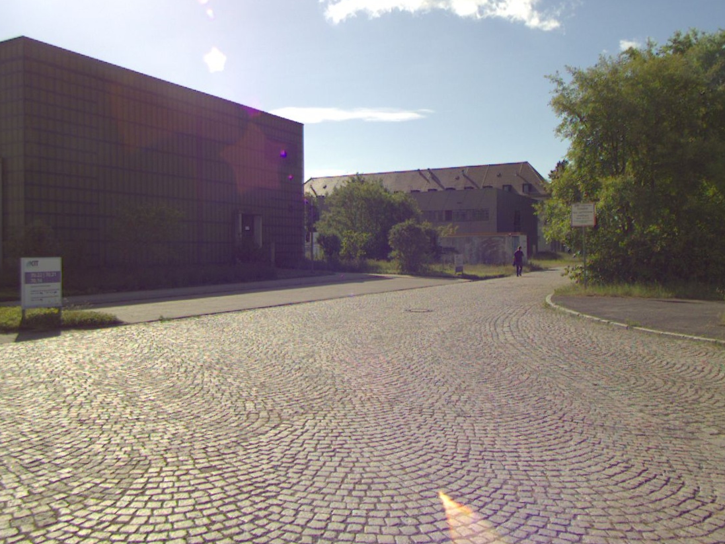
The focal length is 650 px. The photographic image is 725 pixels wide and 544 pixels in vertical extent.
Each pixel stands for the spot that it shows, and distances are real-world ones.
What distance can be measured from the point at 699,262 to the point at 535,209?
20.4 ft

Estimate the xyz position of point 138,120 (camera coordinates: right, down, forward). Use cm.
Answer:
(-1170, -760, 3319)

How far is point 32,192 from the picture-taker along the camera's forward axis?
27678 millimetres

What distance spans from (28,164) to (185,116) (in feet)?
35.0

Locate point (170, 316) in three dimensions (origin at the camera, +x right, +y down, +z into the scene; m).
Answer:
(-4.21, 0.94, 14.06)

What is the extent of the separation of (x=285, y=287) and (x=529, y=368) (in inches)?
606

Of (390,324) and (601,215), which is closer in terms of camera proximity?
(390,324)

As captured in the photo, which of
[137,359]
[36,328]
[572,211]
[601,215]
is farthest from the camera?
[601,215]

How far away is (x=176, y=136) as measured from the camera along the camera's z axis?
35.8 metres

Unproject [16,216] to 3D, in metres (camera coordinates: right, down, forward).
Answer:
(-15.00, -2.31, 27.42)

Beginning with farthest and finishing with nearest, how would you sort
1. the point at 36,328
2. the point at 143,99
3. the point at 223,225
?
the point at 223,225, the point at 143,99, the point at 36,328

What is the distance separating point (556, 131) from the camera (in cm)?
2427

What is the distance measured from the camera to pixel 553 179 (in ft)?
86.9

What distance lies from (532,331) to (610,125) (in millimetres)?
13418

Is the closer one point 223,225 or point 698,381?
point 698,381

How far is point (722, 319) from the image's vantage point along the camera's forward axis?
13.0 meters

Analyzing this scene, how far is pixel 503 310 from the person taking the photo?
15985 millimetres

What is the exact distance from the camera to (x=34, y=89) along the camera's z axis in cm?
2772

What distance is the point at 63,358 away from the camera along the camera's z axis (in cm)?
903

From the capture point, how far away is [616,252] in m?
22.8

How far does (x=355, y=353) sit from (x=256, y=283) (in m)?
16.1

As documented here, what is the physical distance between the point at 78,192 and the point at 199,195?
8537 millimetres

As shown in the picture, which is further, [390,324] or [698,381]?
[390,324]
